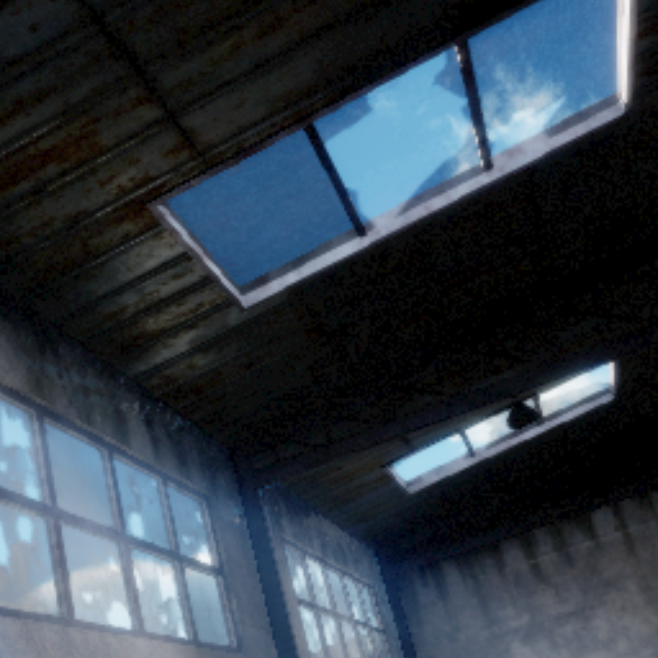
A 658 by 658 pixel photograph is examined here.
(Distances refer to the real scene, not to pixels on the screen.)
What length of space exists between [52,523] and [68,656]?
1209 millimetres

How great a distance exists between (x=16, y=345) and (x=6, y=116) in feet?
6.57

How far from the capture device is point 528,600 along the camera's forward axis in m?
17.1

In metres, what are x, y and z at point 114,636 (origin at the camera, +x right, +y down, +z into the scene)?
(-1.86, 2.69, 6.88)

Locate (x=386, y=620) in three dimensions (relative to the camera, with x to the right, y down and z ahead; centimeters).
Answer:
(125, 638, 1694)

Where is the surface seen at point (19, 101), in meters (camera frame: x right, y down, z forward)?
(-2.13, -1.48, 6.39)

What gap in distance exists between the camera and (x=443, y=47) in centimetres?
724

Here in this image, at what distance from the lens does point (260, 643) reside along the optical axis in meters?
9.84

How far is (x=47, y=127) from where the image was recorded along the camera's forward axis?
21.8 feet

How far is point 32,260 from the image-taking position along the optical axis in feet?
25.0

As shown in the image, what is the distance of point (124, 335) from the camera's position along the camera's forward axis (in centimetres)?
889

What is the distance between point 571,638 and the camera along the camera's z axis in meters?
16.5

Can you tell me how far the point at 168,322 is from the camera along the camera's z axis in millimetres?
8965

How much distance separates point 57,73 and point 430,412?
6388 millimetres

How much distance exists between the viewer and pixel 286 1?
21.3 ft
